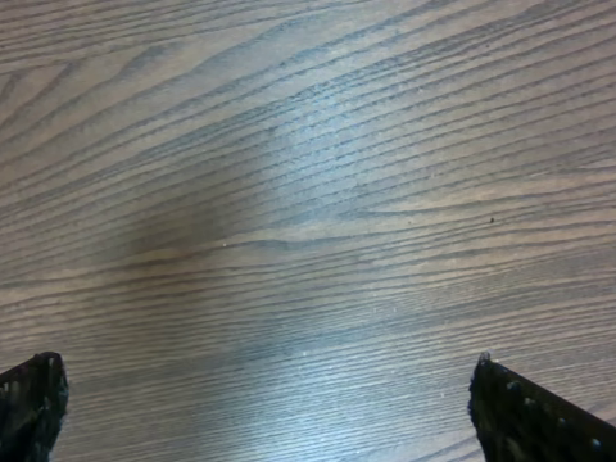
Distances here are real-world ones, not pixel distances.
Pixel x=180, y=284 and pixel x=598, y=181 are 0.274 m apart.
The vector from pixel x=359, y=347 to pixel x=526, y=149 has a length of 0.163 m.
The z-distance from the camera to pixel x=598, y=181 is 0.279 m.
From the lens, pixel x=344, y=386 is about 0.277 m away.
